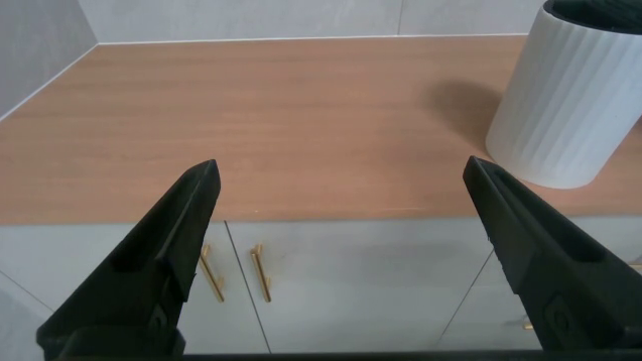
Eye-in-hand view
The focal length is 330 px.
The distance between the camera and the spot at x=40, y=162 comes out to 498mm.
The camera sees the spot at x=287, y=87 at a depth of 645mm.
A string stretched from the spot at x=343, y=262 to the spot at x=513, y=329 would measure 578mm.
